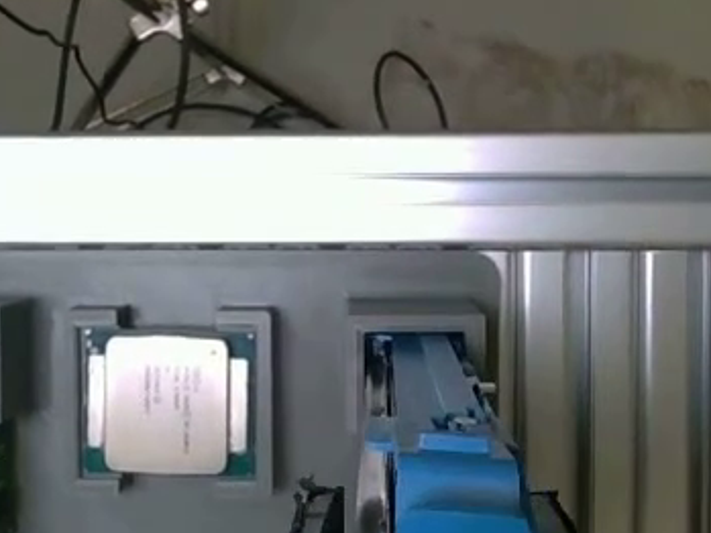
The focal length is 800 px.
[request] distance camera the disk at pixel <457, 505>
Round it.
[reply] roughly 4 inches
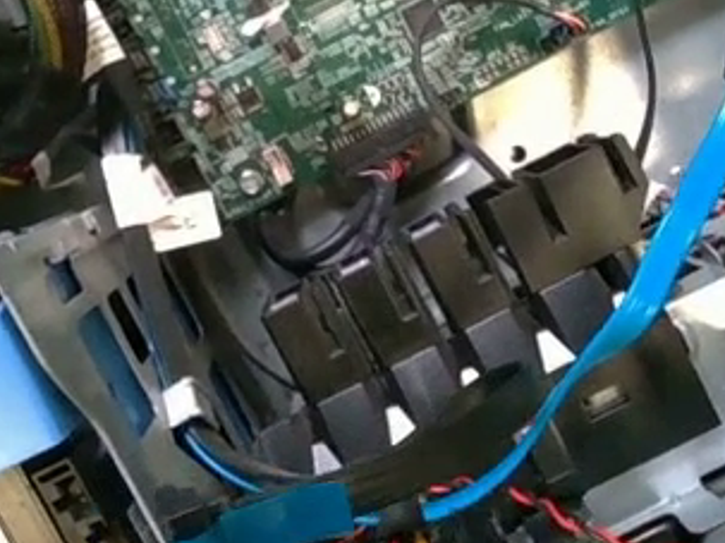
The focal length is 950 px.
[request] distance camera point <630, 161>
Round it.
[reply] roughly 9 inches
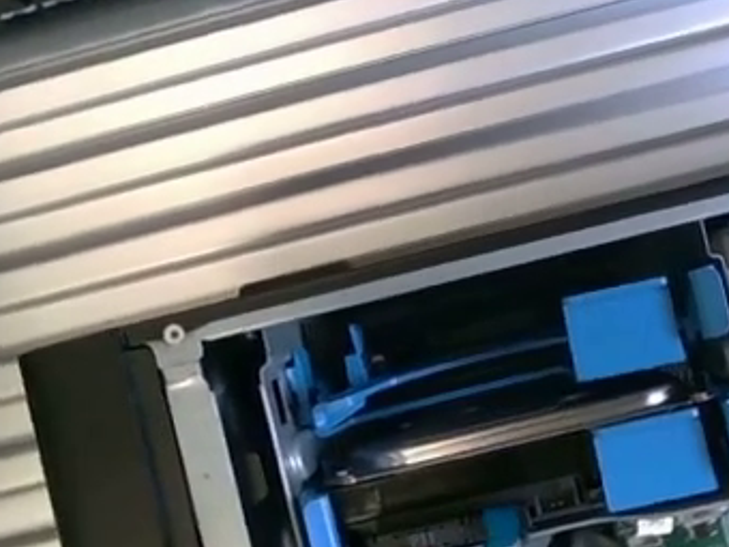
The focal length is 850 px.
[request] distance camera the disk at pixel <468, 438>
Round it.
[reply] roughly 8 inches
